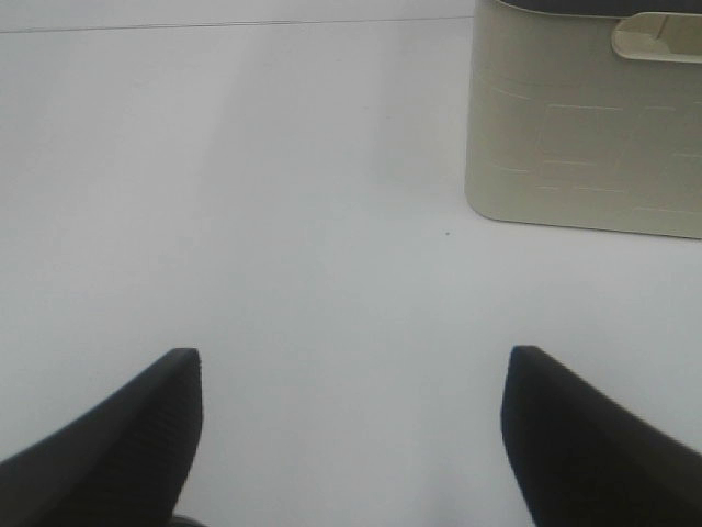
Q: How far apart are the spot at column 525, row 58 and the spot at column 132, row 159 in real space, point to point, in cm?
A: 37.3 cm or so.
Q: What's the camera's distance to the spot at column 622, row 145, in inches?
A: 14.8 in.
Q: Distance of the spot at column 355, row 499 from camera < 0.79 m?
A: yep
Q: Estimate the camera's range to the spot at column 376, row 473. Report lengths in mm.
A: Its depth is about 339 mm.
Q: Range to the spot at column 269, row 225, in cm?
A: I'd say 47.2 cm.
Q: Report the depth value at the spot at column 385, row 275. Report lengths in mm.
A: About 434 mm.
